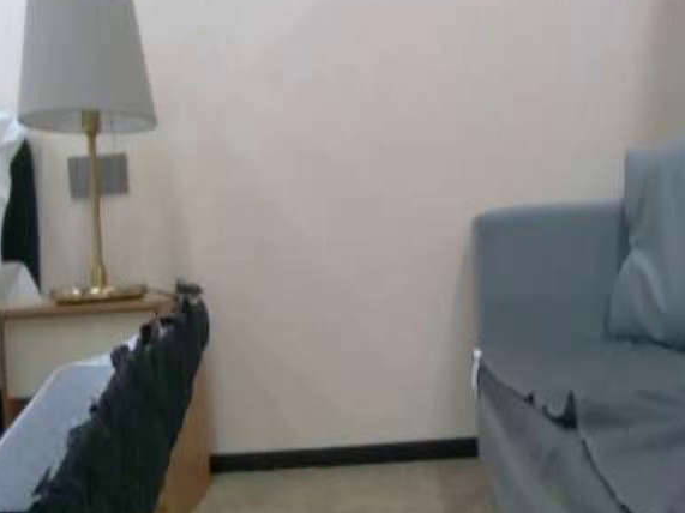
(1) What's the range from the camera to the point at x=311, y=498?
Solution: 5.2 feet
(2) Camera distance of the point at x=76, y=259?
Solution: 6.2 feet
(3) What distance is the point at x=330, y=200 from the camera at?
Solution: 6.0 feet
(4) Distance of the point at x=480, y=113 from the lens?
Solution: 5.9 feet
